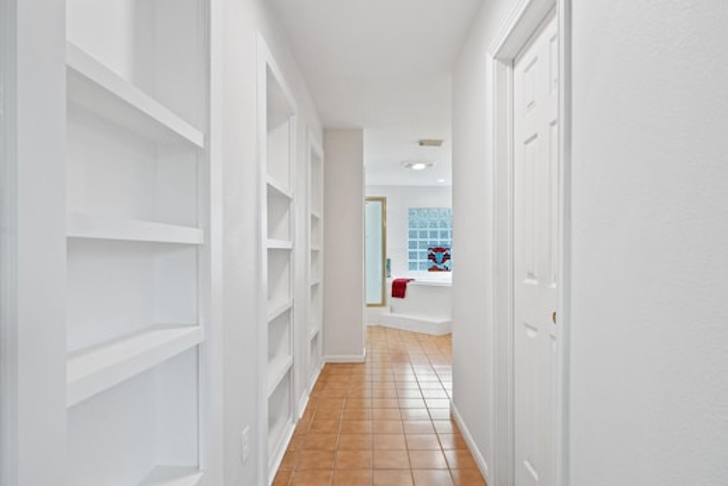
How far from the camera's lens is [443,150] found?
6.13m

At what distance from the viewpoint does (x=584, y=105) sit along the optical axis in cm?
124

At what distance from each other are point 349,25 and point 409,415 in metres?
2.61

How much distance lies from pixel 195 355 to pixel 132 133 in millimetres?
658

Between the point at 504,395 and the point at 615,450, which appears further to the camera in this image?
the point at 504,395

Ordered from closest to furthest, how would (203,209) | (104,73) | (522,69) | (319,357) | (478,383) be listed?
(104,73), (203,209), (522,69), (478,383), (319,357)

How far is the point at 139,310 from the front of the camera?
1309 mm

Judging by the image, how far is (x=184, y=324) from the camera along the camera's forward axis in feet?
4.57

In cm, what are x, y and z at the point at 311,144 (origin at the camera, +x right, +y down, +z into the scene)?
(-45, -84, 406)

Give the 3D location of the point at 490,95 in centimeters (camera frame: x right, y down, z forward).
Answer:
(62, -71, 227)

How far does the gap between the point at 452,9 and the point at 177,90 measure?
175 centimetres

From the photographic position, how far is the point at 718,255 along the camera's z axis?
29.5 inches

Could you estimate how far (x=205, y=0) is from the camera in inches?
57.3

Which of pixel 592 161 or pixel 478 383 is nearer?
pixel 592 161

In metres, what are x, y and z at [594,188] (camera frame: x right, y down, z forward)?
(0.60, -0.14, 1.19)

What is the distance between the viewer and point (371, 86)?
3797mm

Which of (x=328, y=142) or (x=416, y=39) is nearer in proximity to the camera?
(x=416, y=39)

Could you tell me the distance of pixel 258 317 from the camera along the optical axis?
2189mm

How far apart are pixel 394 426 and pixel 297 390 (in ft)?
2.36

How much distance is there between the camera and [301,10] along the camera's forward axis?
8.58ft

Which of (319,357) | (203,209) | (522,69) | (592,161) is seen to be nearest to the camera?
(592,161)

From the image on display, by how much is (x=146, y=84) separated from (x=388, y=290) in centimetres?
698

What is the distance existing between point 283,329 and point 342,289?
6.18ft
